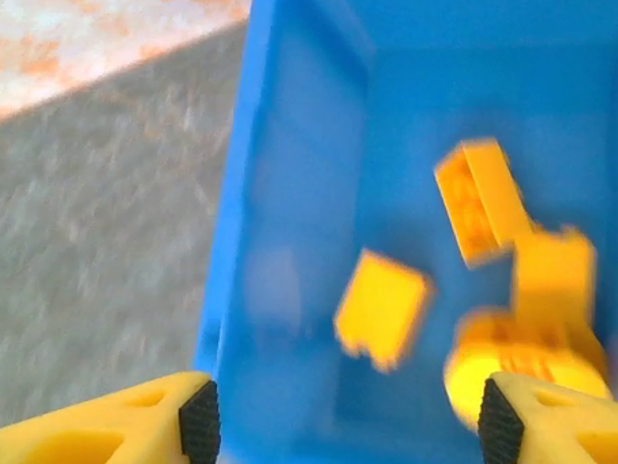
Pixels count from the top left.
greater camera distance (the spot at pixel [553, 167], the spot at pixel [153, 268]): the spot at pixel [153, 268]
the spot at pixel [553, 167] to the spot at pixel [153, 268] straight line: 239 mm
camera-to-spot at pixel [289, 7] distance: 208 mm
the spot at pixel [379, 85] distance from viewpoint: 293 mm
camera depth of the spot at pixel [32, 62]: 368 mm
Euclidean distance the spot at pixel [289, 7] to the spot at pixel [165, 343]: 211 mm
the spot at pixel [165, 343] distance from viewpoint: 329 mm
